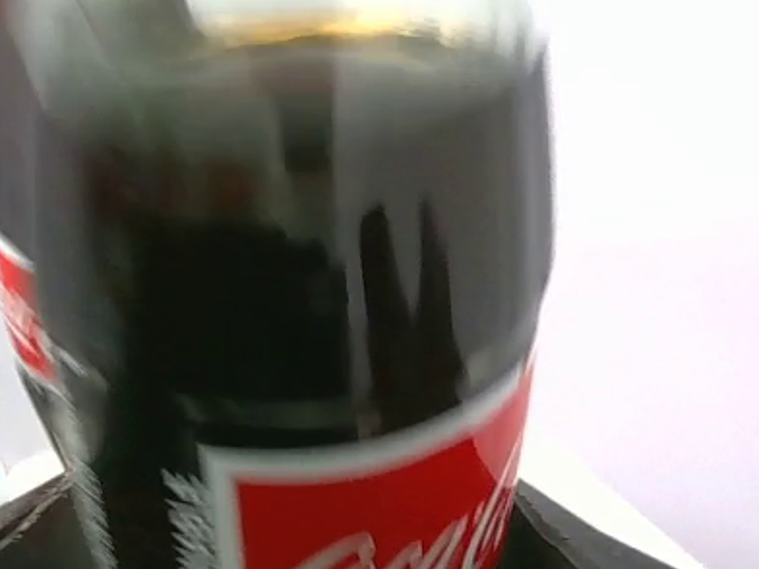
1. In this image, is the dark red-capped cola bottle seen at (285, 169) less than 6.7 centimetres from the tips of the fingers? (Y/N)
N.
